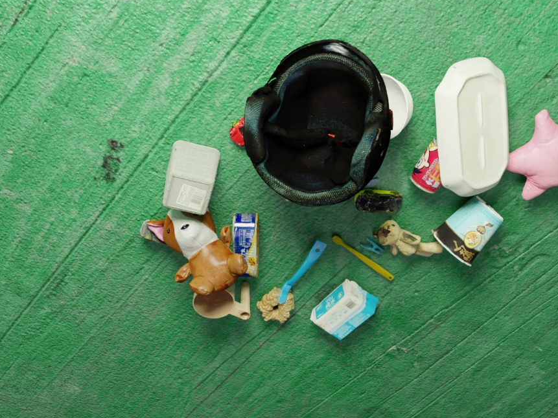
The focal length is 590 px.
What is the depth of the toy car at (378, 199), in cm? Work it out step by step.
Edges: (354, 199), (402, 202)
True size across the line of sight ≈ 10.0 cm
Size in pixels = √((402 - 354)² + (202 - 199)²) = 48 px
Depth = focal length × true size / size in pixels = 590 × 10.0 / 48 = 122.9 cm
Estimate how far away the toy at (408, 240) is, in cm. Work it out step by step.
Edges: (382, 224), (440, 253)
True size across the line of sight ≈ 14.0 cm
Size in pixels = √((440 - 382)² + (253 - 224)²) = 65 px
Depth = focal length × true size / size in pixels = 590 × 14.0 / 65 = 127.1 cm
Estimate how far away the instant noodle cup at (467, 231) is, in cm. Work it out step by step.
Edges: (484, 201), (445, 250)
True size across the line of sight ≈ 13.0 cm
Size in pixels = √((484 - 445)² + (250 - 201)²) = 63 px
Depth = focal length × true size / size in pixels = 590 × 13.0 / 63 = 121.7 cm
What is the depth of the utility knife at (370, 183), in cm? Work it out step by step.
Edges: (287, 201), (378, 179)
True size across the line of sight ≈ 19.0 cm
Size in pixels = √((378 - 287)² + (201 - 179)²) = 94 px
Depth = focal length × true size / size in pixels = 590 × 19.0 / 94 = 119.3 cm
